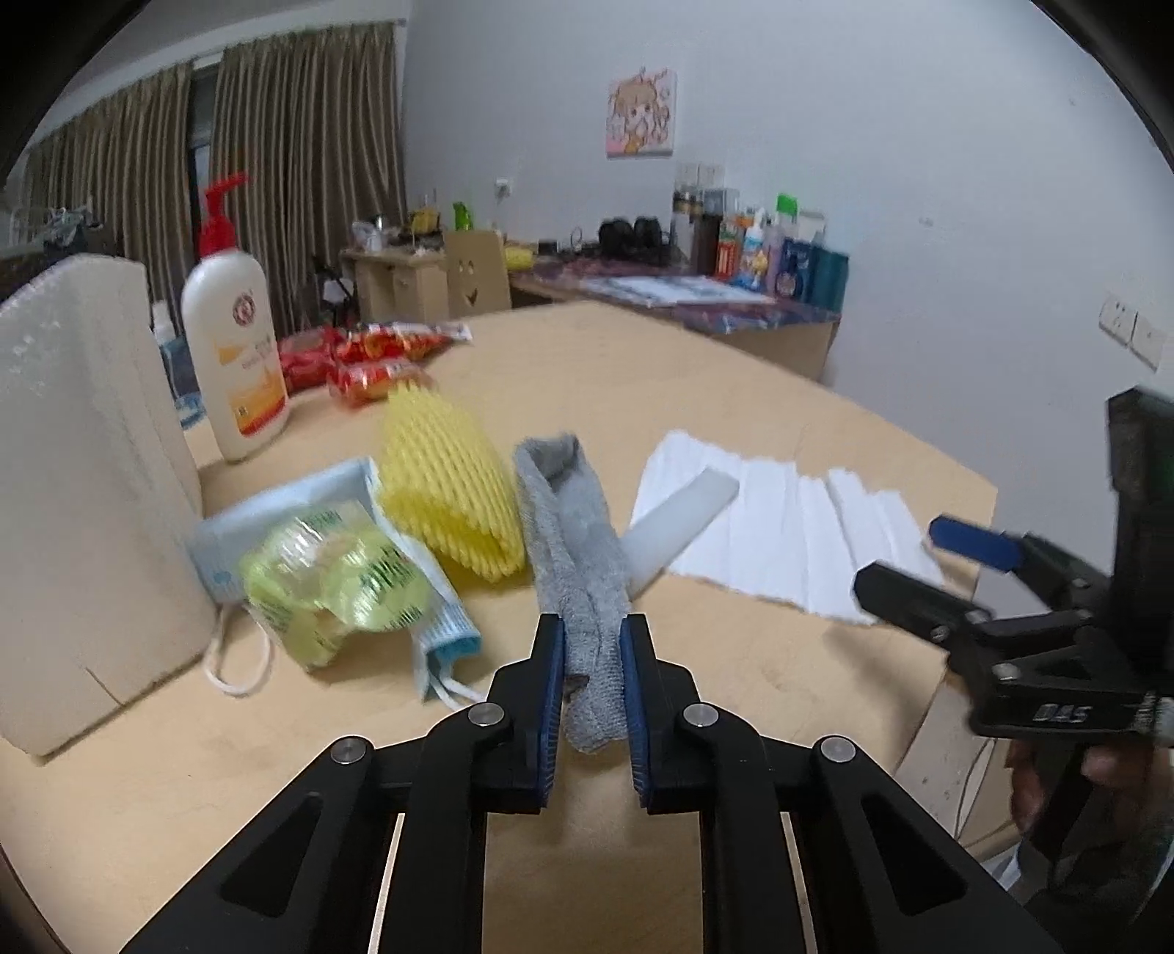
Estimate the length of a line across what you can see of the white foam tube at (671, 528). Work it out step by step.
True size ≈ 2.5 cm
Opposite edges: (652, 509), (689, 545)
Size in the image = √((689 − 652)² + (545 − 509)²) = 52 px
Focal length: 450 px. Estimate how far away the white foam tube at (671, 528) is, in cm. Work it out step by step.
Depth = focal length × true size / size in the image = 450 × 2.5 / 52 = 21.6 cm
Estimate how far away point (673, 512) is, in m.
0.21
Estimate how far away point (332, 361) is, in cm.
34.2
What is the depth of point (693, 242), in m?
0.96
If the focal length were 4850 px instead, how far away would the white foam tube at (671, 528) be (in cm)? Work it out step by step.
Depth = focal length × true size / size in the image = 4850 × 2.5 / 52 = 233.2 cm
